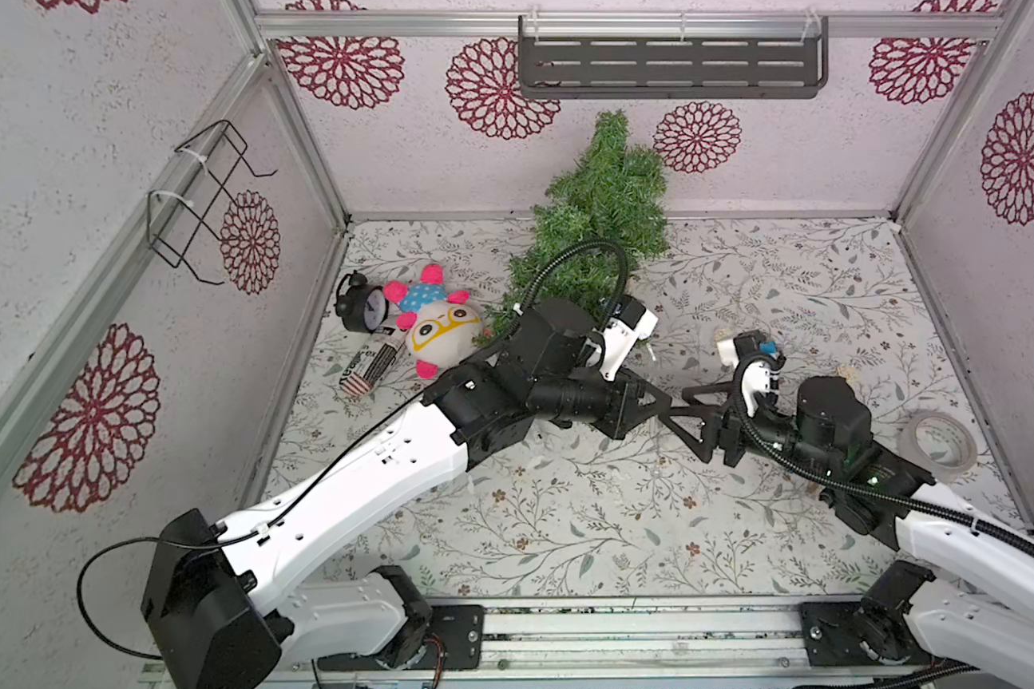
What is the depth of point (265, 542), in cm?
41.8
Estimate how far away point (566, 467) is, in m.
0.90
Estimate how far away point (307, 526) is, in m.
0.43
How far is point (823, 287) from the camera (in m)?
1.13
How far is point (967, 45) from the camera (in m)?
1.00
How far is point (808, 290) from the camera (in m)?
1.12
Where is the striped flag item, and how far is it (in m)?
(362, 371), 0.966 m
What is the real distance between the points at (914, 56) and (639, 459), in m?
0.82
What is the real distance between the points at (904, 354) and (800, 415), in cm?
51.5
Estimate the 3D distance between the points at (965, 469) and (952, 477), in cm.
2.3
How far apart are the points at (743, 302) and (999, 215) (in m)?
0.45
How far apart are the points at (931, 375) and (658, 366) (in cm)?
46.0
